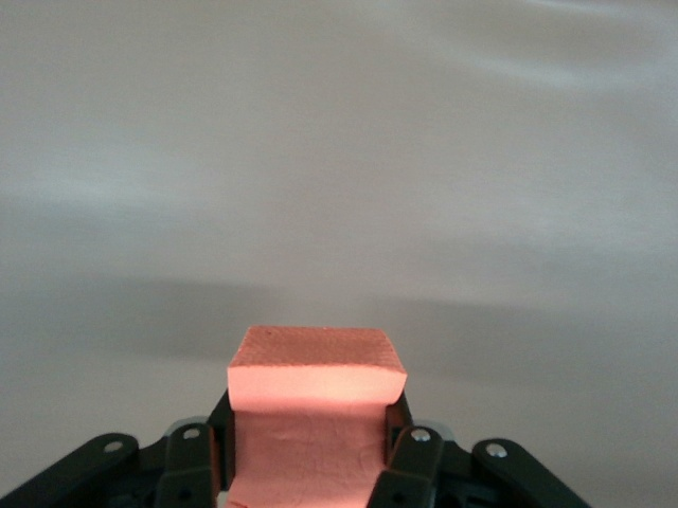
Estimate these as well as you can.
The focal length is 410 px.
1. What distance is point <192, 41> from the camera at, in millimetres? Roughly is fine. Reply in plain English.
The camera sees point <192, 41> at a depth of 333 millimeters.
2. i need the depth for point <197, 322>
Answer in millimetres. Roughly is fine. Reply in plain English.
Point <197, 322> sits 354 millimeters from the camera.
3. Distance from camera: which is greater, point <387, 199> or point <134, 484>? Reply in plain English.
Looking at point <387, 199> and point <134, 484>, the one further back is point <387, 199>.
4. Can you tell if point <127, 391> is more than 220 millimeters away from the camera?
Yes
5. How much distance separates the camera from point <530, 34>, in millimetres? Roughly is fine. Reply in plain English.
In this image, the depth of point <530, 34> is roughly 337 millimeters.
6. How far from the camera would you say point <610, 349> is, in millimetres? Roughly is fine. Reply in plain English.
Point <610, 349> is at a depth of 363 millimeters.
